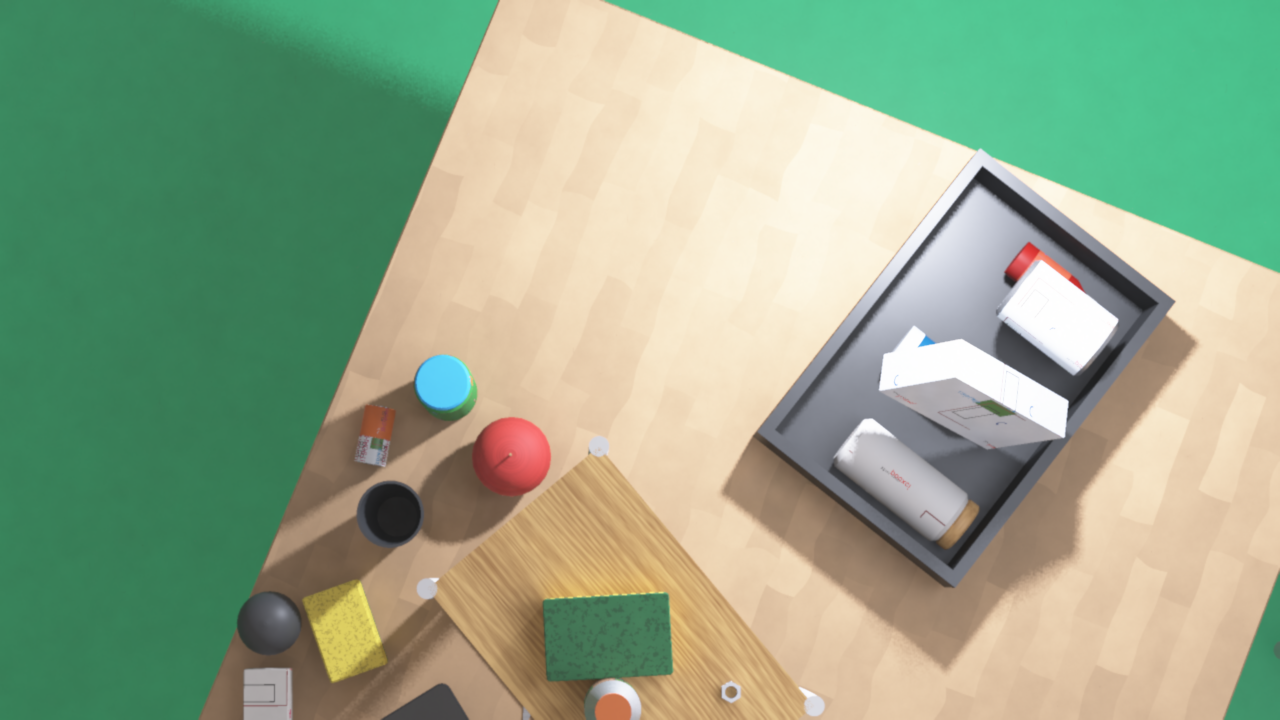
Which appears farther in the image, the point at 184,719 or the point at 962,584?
the point at 184,719

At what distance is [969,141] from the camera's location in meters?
3.562

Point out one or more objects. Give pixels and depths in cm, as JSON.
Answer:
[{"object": "sponge", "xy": [607, 636], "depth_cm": 211.6}, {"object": "box", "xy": [973, 395], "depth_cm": 245.2}]

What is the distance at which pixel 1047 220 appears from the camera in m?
2.610

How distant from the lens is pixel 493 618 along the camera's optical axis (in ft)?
7.059

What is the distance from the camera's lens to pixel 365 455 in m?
2.596

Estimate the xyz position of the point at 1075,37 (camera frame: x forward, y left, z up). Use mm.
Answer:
(3580, -630, 466)

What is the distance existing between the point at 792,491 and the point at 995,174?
1.304ft

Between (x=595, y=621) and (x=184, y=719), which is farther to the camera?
(x=184, y=719)

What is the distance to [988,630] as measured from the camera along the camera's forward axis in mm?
2630

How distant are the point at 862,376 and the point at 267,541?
1158mm

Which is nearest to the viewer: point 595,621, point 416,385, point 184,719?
point 595,621

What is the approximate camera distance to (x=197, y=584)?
347.8cm

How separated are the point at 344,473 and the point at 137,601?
959 millimetres

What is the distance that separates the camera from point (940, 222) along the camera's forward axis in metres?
2.664

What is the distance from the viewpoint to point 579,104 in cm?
266.8

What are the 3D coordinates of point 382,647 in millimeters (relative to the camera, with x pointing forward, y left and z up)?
(2596, 270, -301)

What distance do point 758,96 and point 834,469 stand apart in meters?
0.410
